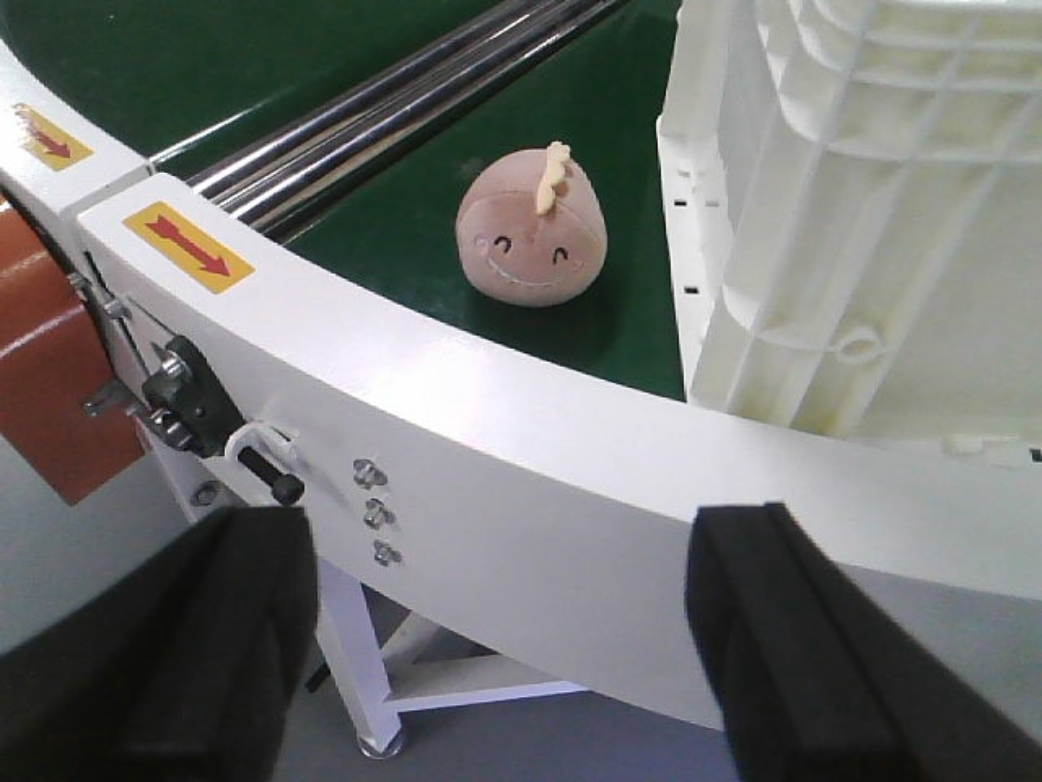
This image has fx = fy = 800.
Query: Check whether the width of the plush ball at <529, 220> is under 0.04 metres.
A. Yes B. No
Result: B
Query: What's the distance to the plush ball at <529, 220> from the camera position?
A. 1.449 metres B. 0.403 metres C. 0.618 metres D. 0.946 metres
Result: B
